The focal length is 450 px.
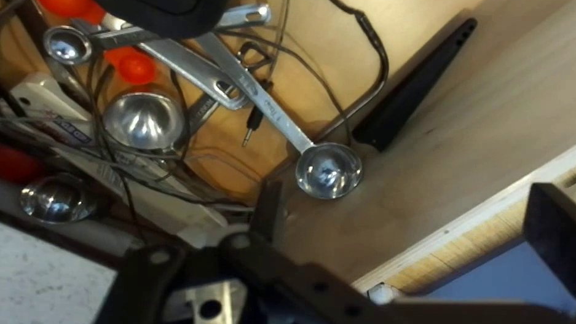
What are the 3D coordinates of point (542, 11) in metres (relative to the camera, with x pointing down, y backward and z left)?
(-0.076, -0.219, -0.129)

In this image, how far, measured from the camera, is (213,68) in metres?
0.235

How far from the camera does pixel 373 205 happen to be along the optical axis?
0.256 meters

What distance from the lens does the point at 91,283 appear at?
165mm

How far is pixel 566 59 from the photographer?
7.90 inches

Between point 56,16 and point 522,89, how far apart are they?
0.227 m

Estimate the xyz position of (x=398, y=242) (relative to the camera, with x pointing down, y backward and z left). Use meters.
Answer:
(0.041, -0.230, -0.057)

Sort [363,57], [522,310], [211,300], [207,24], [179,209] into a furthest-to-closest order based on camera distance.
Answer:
1. [179,209]
2. [363,57]
3. [207,24]
4. [211,300]
5. [522,310]

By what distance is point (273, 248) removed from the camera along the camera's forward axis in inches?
4.55

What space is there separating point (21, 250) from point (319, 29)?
15.9 centimetres

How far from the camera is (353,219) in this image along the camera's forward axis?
0.264 meters

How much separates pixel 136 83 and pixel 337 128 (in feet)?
0.376

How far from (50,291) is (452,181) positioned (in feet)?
0.570

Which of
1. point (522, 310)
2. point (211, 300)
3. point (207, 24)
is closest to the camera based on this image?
point (522, 310)

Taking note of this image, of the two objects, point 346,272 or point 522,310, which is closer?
point 522,310

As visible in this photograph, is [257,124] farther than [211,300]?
Yes

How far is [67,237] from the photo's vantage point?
299 millimetres

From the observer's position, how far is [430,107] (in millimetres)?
255

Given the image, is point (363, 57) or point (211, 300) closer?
point (211, 300)

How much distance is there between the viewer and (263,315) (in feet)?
0.330

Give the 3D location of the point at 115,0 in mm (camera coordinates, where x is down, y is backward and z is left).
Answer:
(-67, -189, 71)

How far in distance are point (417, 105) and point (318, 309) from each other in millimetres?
187

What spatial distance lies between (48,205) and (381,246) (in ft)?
0.668
